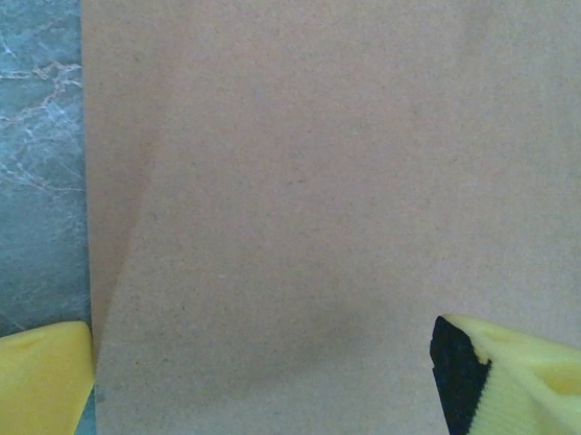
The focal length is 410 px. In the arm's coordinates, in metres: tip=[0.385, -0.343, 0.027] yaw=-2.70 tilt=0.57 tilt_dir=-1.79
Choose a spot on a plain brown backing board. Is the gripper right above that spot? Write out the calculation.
Plain brown backing board: pixel (342, 135)
Where the gripper would land: (251, 323)
Offset right in the image ≈ 0.026 m
Offset up in the image ≈ 0.048 m
Image right, in the arm's axes = (cos(yaw), sin(yaw)) = (cos(-2.70), sin(-2.70)) = (-0.904, -0.427)
Image up, in the arm's axes = (-sin(yaw), cos(yaw)) = (0.427, -0.904)
Move = offset right × image right + offset up × image up = 0.026 × (-0.904, -0.427) + 0.048 × (0.427, -0.904) = (-0.003, -0.054) m
Goal = tip + move = (0.385, -0.343) + (-0.003, -0.054) = (0.382, -0.397) m
Length of the move = √((-0.003)² + (-0.054)²) = 0.054 m
Lined up (within 0.02 m)? 0.054 ≥ 0.02, so no
